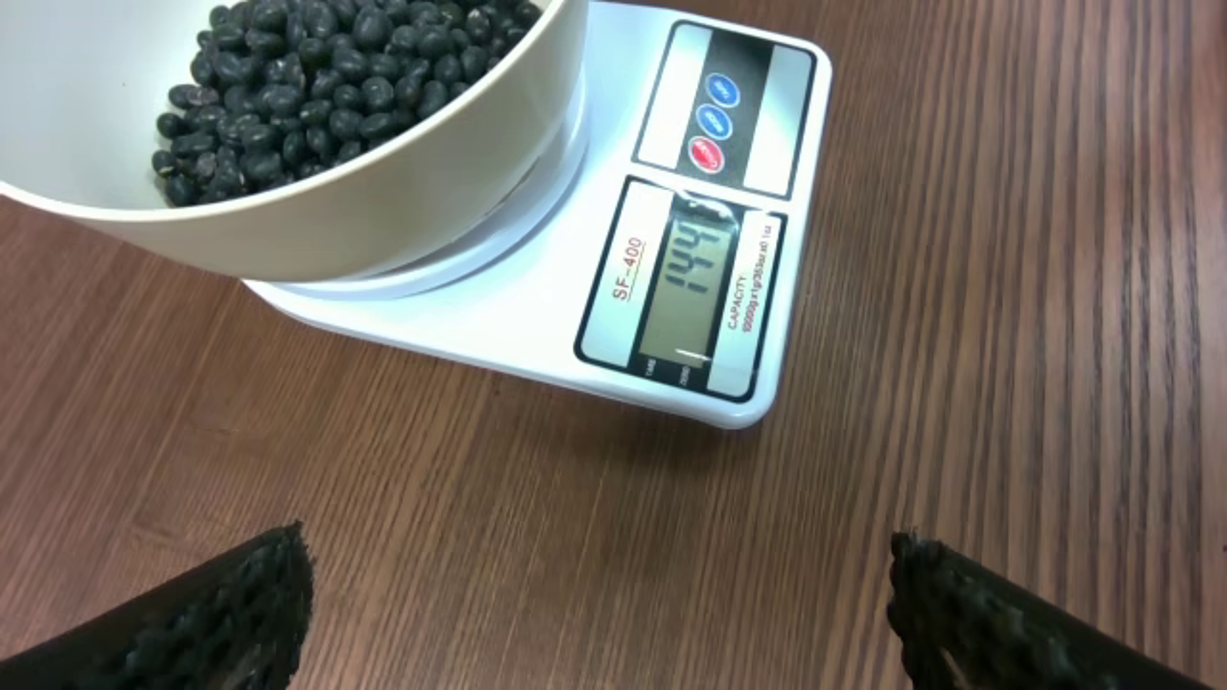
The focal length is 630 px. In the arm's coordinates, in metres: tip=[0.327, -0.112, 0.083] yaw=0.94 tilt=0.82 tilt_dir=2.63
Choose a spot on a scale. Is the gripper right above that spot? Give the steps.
Scale: pixel (610, 290)
Where the gripper would land: (652, 573)
Error right in the picture: about -0.011 m
Error up in the picture: about 0.085 m
Picture right, in the arm's axes = (cos(yaw), sin(yaw)) = (cos(0.94), sin(0.94)) = (0.590, 0.808)
Picture up, in the arm's axes = (-sin(yaw), cos(yaw)) = (-0.808, 0.590)
Move = error right * picture right + error up * picture up = -0.011 * (0.590, 0.808) + 0.085 * (-0.808, 0.590) = (-0.075, 0.041) m
New position = tip + move = (0.327, -0.112) + (-0.075, 0.041) = (0.252, -0.071) m
Length of the move = sqrt((-0.075)^2 + 0.041^2) = 0.085 m
Lined up (within 0.02 m)? 0.085 >= 0.02, so no
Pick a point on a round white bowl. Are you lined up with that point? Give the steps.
Round white bowl: pixel (96, 56)
Where the gripper would land: (652, 573)
Error right in the picture: about -0.165 m
Error up in the picture: about 0.147 m
Picture right, in the arm's axes = (cos(yaw), sin(yaw)) = (cos(0.94), sin(0.94)) = (0.590, 0.808)
Picture up, in the arm's axes = (-sin(yaw), cos(yaw)) = (-0.808, 0.590)
Move = error right * picture right + error up * picture up = -0.165 * (0.590, 0.808) + 0.147 * (-0.808, 0.590) = (-0.216, -0.047) m
New position = tip + move = (0.327, -0.112) + (-0.216, -0.047) = (0.111, -0.159) m
Length of the move = sqrt((-0.216)^2 + (-0.047)^2) = 0.221 m
Lined up (within 0.02 m)? 0.221 >= 0.02, so no
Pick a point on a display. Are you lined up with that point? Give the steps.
Display: pixel (700, 240)
Where the gripper would land: (652, 573)
Error right in the picture: about 0.018 m
Error up in the picture: about 0.103 m
Picture right, in the arm's axes = (cos(yaw), sin(yaw)) = (cos(0.94), sin(0.94)) = (0.590, 0.808)
Picture up, in the arm's axes = (-sin(yaw), cos(yaw)) = (-0.808, 0.590)
Move = error right * picture right + error up * picture up = 0.018 * (0.590, 0.808) + 0.103 * (-0.808, 0.590) = (-0.073, 0.075) m
New position = tip + move = (0.327, -0.112) + (-0.073, 0.075) = (0.254, -0.037) m
Length of the move = sqrt((-0.073)^2 + 0.075^2) = 0.105 m
Lined up (within 0.02 m)? 0.105 >= 0.02, so no
